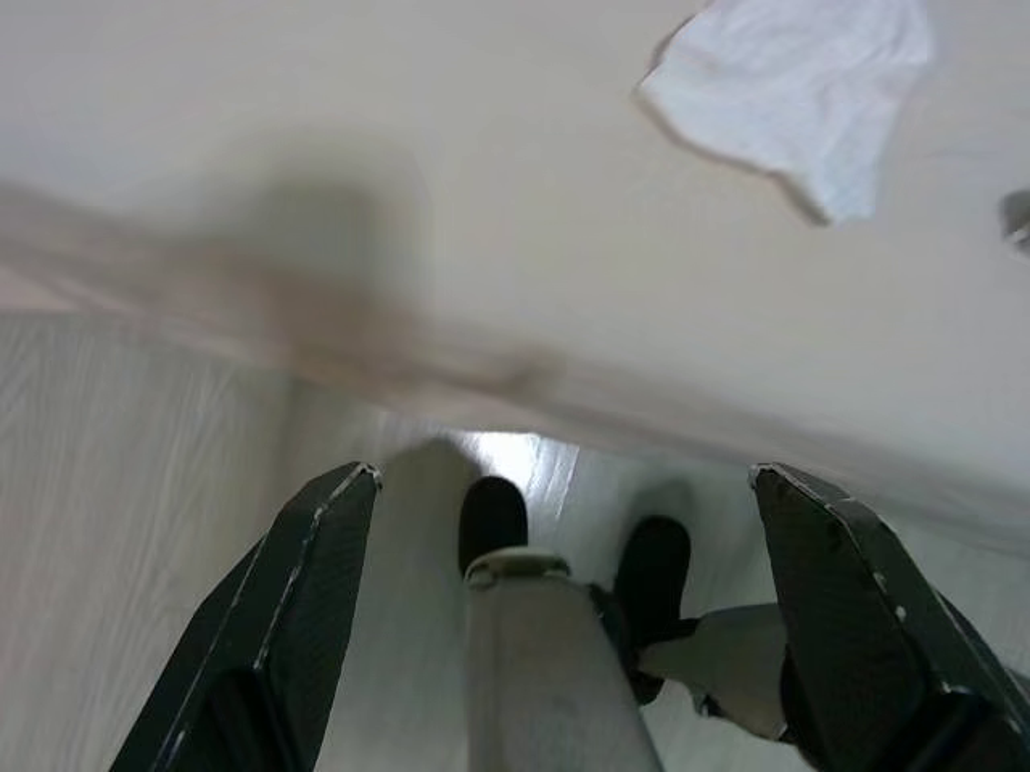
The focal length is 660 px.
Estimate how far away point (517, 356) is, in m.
0.251
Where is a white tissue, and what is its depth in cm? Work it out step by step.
Pixel: (792, 89)
Opposite edges: (674, 35), (894, 118)
Apparent span = sqrt((894 - 674)^2 + (118 - 35)^2) = 235 px
Real span ≈ 8.7 cm
Distance from the camera = focal length * real span / apparent span = 660 * 8.7 / 235 = 24.4 cm
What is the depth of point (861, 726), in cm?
7.6
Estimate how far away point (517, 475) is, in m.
0.679
